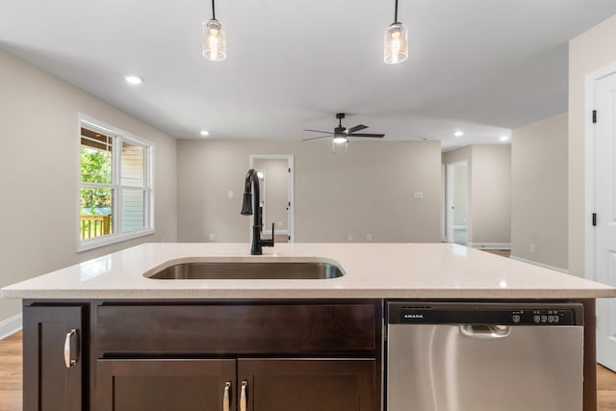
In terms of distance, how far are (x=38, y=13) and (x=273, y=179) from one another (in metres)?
7.81

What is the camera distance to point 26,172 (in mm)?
2734

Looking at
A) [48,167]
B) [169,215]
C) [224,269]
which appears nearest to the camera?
[224,269]

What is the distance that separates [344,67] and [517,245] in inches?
179

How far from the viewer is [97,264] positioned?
122cm

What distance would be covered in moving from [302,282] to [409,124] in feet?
15.5

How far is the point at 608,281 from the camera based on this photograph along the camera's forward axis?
6.85ft

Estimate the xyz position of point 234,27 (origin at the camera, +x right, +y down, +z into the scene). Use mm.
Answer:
(-538, -1301, 2191)

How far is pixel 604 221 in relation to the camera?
2117mm

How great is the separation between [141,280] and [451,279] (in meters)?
1.02

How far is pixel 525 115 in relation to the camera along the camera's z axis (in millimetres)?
4473

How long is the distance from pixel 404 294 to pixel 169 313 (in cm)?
71

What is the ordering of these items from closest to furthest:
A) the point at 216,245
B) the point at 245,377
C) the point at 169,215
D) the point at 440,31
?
the point at 245,377, the point at 216,245, the point at 440,31, the point at 169,215

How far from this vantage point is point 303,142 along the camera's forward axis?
21.0 feet

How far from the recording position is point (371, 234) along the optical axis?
6500mm

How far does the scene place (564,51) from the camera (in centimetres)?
257

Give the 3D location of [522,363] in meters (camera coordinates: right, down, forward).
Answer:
(0.62, 0.46, 0.87)

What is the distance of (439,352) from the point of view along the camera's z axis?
88 cm

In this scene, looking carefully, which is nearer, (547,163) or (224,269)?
(224,269)

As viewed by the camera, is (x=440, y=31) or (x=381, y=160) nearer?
(x=440, y=31)

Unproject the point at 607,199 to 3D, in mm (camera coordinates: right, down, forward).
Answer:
(2098, -40, 2100)

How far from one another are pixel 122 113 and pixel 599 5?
5103 mm

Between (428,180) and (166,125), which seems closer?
(166,125)
